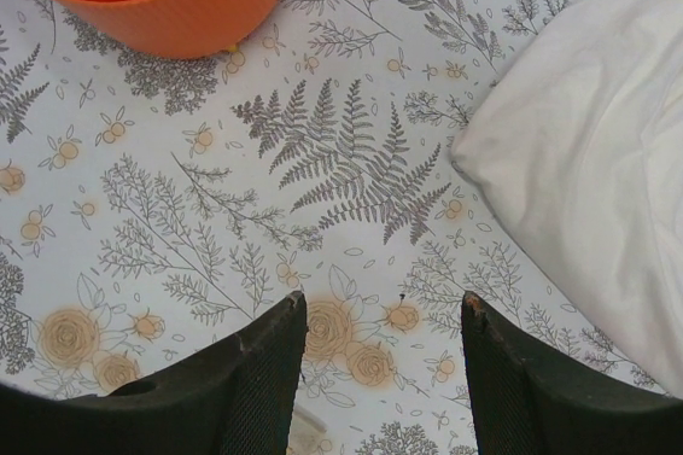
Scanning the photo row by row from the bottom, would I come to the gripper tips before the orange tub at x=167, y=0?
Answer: Yes.
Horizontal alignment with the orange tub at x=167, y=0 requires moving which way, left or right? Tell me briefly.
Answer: The orange tub at x=167, y=0? left.
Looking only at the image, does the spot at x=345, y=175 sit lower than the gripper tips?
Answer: No.
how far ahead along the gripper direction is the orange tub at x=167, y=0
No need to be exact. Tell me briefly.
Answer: 16 cm forward.
